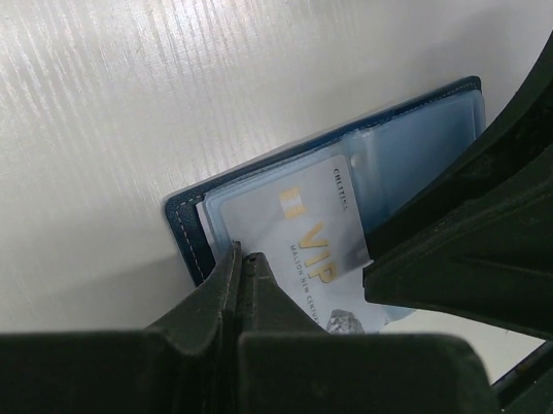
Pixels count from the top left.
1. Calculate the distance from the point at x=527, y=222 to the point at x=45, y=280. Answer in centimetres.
15.1 cm
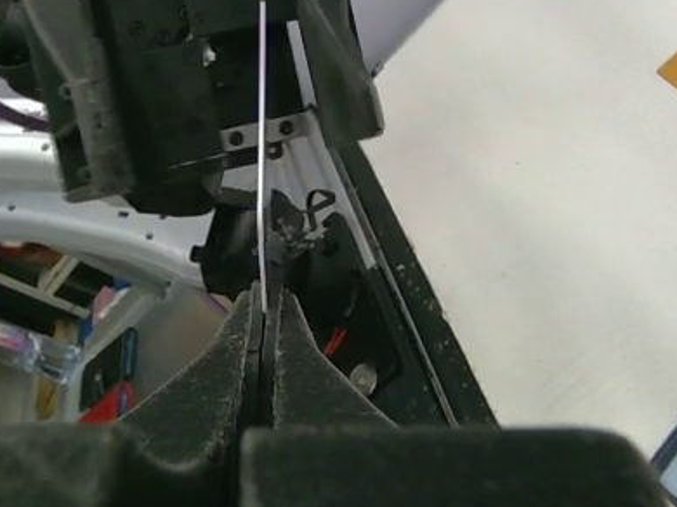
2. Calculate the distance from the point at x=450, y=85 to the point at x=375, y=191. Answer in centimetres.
11.8 cm
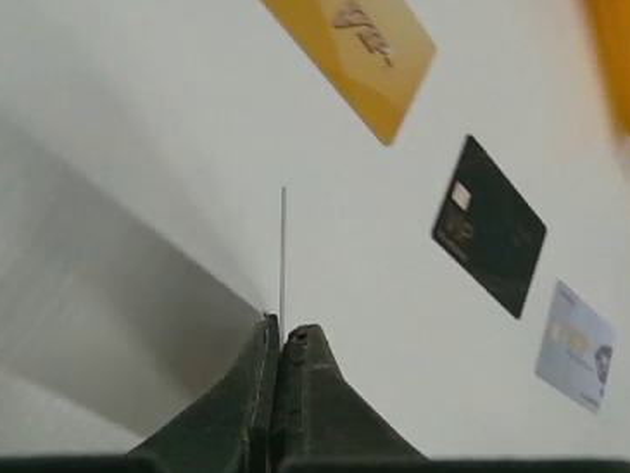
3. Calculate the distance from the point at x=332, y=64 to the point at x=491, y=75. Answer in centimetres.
10.5 cm
